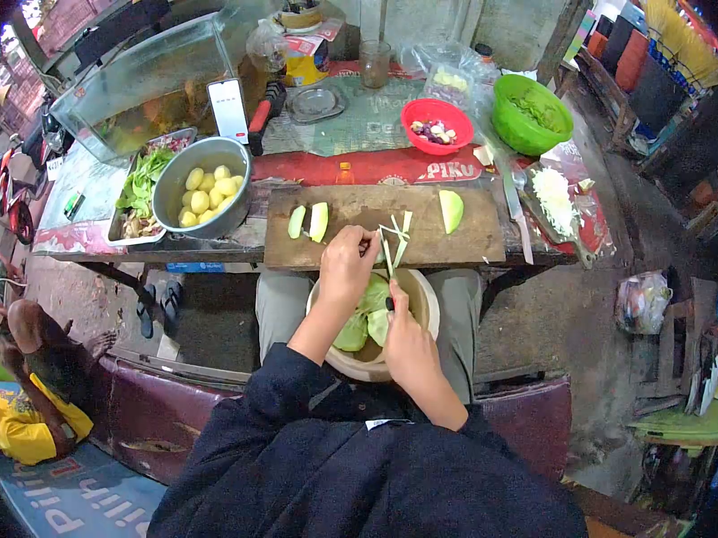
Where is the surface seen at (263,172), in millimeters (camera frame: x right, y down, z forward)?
(-197, -198, 522)

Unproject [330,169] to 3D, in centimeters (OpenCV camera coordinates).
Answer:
(-5.7, -20.0, 52.8)

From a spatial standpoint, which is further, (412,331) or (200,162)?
(200,162)

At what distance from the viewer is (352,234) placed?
1.285 feet

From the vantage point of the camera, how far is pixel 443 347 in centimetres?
45.4

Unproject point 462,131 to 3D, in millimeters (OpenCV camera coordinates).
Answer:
(231, -306, 531)

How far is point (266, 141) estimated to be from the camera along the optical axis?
540 millimetres

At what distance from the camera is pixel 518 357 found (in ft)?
3.390

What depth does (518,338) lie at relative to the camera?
1.063 metres

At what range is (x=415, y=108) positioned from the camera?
0.555 meters

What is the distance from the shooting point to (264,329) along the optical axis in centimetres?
48.7

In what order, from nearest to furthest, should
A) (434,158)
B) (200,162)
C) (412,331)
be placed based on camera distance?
(412,331) < (200,162) < (434,158)

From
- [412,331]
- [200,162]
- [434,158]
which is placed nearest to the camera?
[412,331]

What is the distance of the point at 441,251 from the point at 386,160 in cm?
23.1

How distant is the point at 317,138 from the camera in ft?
1.779

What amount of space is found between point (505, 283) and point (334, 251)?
0.860 meters

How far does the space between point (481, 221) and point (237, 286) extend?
101.9 centimetres

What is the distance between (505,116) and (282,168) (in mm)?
501

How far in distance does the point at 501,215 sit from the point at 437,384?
14.31 inches

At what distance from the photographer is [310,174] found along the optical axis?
1.718 feet

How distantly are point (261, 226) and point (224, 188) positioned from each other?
0.103 meters

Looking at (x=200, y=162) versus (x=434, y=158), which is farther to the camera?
(x=434, y=158)
